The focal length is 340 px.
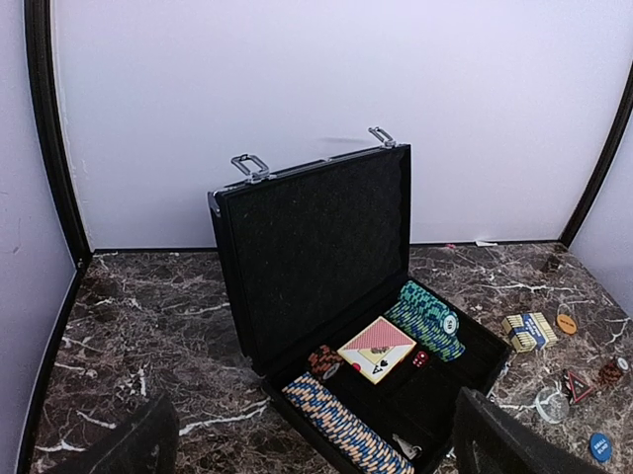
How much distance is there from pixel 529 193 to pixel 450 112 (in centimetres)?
33.8

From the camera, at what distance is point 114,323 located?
1.343ft

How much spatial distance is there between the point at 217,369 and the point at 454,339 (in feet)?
1.010

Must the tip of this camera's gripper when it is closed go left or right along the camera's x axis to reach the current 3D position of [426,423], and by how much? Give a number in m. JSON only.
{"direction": "right", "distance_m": 0.137}

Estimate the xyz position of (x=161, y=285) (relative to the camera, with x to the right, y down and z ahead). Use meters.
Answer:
(-0.223, 0.073, 0.482)

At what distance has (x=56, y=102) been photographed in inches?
14.07

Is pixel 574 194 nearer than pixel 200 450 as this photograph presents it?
No

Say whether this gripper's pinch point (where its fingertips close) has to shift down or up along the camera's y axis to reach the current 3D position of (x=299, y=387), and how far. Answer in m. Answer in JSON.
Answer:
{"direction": "down", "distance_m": 0.105}

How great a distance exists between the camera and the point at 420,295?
47.4cm

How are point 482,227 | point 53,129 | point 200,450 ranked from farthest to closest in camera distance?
point 482,227, point 53,129, point 200,450

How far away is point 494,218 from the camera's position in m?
0.690

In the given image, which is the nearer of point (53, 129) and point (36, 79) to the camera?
point (36, 79)

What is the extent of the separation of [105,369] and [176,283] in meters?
0.177

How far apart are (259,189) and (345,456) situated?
27.5 centimetres

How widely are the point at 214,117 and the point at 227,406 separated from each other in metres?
0.372

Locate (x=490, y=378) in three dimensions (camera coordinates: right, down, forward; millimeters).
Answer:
(233, 181, 368)

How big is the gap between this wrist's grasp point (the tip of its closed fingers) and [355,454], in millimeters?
254

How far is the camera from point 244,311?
326mm

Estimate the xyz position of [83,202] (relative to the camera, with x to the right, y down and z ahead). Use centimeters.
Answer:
(-35.8, -5.6, 45.8)

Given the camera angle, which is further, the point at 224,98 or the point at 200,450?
the point at 224,98

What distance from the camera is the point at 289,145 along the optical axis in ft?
1.600

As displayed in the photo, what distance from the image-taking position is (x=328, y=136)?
492mm

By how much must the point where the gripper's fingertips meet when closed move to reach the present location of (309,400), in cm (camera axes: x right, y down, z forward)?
(-0.2, 11.6, 23.5)

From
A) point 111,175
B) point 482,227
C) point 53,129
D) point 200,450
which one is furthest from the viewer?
point 482,227

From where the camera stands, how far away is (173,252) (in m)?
0.547

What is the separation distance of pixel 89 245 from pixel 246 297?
367 mm

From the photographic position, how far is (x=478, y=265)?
627 mm
